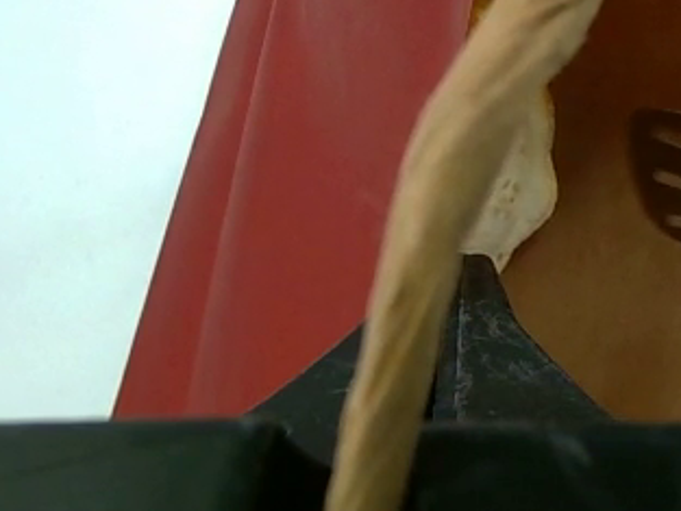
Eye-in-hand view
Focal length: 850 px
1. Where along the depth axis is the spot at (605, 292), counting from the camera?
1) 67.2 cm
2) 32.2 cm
2) 32.2 cm
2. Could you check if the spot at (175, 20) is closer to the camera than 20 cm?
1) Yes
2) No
2) No
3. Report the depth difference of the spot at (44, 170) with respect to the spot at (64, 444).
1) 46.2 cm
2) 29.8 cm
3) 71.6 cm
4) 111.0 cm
1) 46.2 cm
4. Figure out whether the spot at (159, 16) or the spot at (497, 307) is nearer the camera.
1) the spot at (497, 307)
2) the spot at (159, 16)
1) the spot at (497, 307)
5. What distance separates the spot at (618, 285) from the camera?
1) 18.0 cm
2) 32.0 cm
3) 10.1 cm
2) 32.0 cm
